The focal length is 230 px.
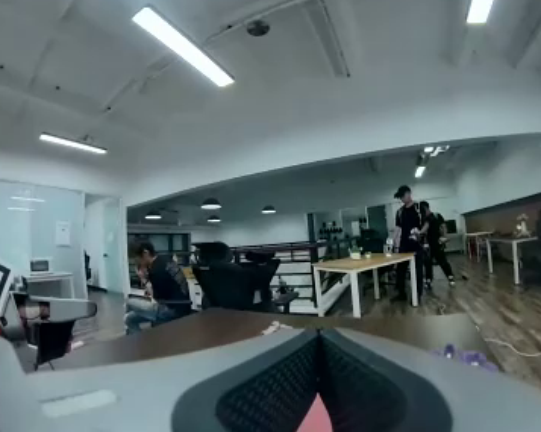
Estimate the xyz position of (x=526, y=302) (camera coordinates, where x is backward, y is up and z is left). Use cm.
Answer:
(-152.2, -104.5, -288.4)

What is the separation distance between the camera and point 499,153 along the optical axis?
9.638ft

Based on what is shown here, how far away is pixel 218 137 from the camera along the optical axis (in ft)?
12.544

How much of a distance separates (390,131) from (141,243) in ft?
9.735

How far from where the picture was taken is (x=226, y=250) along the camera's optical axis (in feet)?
4.627

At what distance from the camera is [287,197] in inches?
220.64

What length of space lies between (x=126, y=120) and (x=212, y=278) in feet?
14.569

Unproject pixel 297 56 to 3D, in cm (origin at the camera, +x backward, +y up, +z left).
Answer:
(-271.5, 214.4, -28.5)

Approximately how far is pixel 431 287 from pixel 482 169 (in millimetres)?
3169

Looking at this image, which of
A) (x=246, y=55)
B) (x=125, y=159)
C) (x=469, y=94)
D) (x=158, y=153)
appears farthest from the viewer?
(x=125, y=159)

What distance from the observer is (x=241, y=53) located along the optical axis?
2.722 metres

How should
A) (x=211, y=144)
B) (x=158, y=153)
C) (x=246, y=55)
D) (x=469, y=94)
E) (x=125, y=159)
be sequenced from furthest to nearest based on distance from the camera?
(x=125, y=159) → (x=158, y=153) → (x=211, y=144) → (x=246, y=55) → (x=469, y=94)

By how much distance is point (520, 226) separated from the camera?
2.285 metres

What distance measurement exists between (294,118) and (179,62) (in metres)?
1.837

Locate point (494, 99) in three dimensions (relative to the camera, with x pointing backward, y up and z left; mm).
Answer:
(-1800, 1508, -2698)

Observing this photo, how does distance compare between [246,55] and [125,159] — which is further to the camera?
[125,159]

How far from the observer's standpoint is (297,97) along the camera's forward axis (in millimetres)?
3139

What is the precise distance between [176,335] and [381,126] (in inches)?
116.27

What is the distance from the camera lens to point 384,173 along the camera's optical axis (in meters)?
4.708

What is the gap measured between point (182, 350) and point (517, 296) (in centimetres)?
353.9

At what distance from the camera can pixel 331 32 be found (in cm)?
209.3

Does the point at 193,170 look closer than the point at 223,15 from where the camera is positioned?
No

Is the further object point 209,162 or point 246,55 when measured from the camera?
point 209,162
